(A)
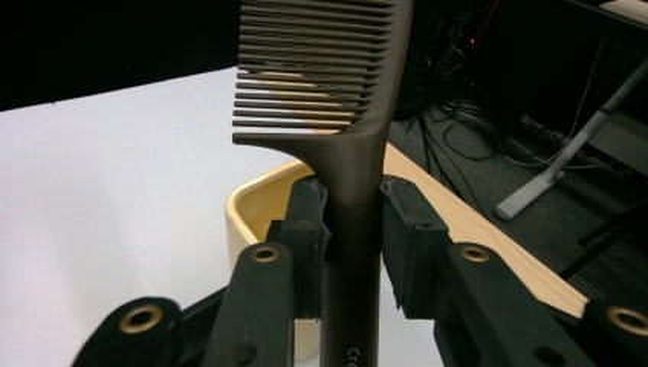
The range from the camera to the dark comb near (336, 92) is 9.9 cm.
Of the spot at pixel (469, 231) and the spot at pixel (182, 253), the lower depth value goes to the spot at pixel (182, 253).
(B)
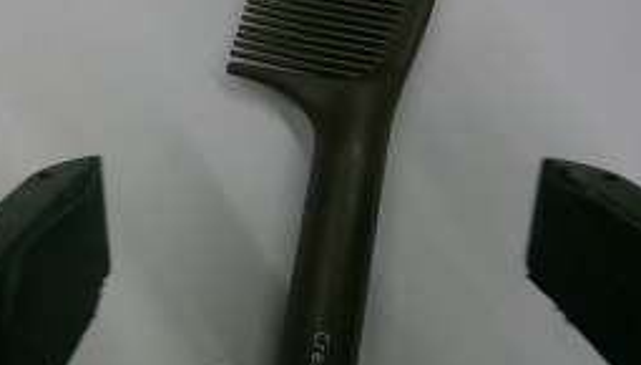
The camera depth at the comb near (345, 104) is 14.1 cm.
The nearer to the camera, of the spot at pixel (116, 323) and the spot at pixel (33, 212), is the spot at pixel (33, 212).
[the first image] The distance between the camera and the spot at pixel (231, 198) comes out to 19.0 cm.
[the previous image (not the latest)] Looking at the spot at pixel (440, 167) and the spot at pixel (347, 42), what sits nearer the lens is the spot at pixel (347, 42).
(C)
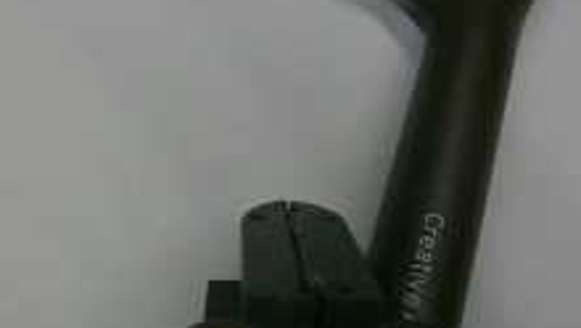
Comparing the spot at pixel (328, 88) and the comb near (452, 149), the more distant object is the spot at pixel (328, 88).
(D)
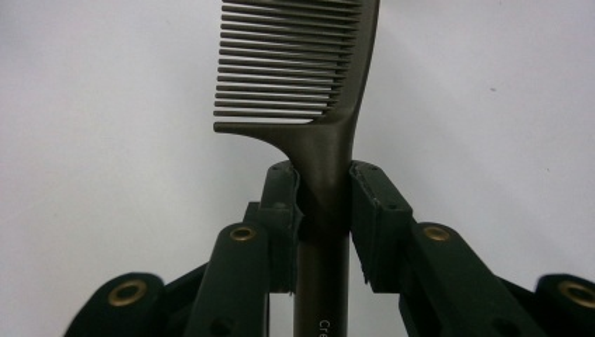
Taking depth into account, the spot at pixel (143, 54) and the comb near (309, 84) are 16.6 cm apart.
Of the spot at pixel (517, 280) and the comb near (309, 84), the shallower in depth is the comb near (309, 84).
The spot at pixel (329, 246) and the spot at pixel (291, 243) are 2.3 cm apart.
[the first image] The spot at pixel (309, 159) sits 9.7 cm from the camera.
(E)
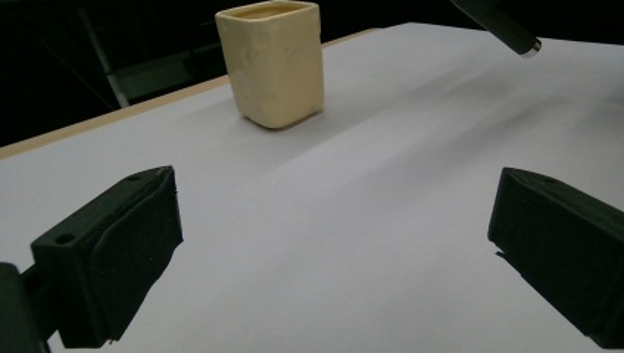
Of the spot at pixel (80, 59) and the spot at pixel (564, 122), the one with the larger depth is the spot at pixel (80, 59).
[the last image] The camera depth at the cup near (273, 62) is 28.8 cm.
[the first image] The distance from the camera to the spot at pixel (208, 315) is 6.7 cm.
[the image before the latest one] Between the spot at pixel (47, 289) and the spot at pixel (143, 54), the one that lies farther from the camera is the spot at pixel (143, 54).
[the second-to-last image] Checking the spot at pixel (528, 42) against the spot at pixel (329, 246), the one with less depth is the spot at pixel (329, 246).
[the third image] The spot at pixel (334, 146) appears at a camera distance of 12.9 cm.
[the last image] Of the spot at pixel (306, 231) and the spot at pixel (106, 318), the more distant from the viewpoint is the spot at pixel (306, 231).
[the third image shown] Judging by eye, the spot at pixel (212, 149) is 12.6 cm from the camera.
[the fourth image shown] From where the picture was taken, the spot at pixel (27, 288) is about 16.7 cm away.
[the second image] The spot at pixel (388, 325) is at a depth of 14.9 cm.
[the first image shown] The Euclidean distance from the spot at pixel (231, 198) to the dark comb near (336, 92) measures 11.3 cm.
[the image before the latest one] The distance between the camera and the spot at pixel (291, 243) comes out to 7.5 cm.
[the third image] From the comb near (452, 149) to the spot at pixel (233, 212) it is 4.6 cm.
